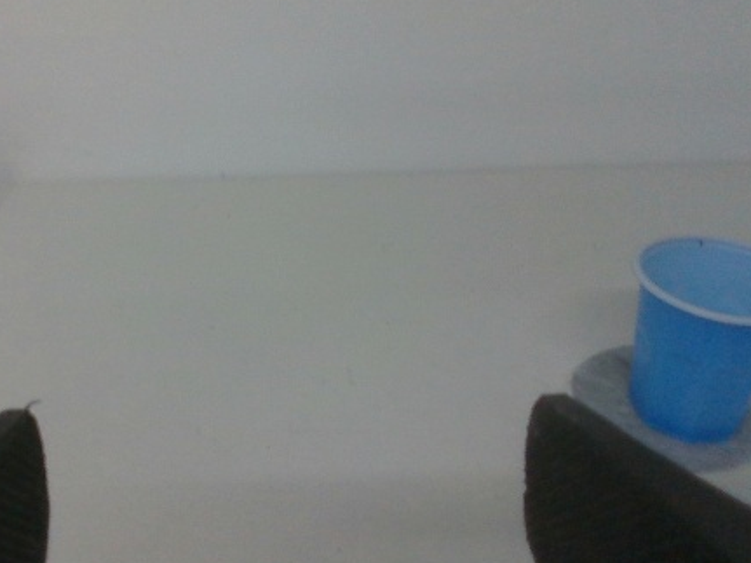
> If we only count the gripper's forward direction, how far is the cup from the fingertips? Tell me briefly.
18.4 cm in the pointing direction.
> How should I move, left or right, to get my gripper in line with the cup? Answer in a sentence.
I'd say right.
